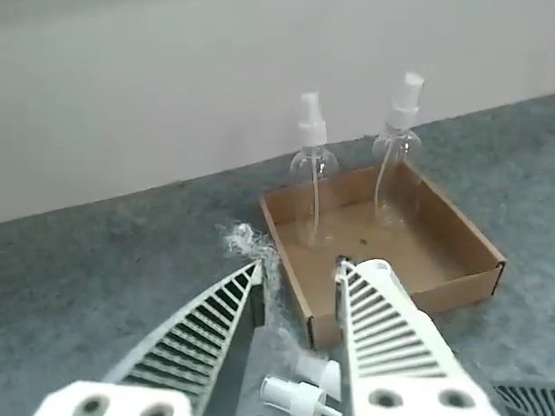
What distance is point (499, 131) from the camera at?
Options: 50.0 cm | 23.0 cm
50.0 cm
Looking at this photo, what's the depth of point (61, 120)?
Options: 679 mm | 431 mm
431 mm
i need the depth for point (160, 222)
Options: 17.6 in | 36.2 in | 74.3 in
17.6 in
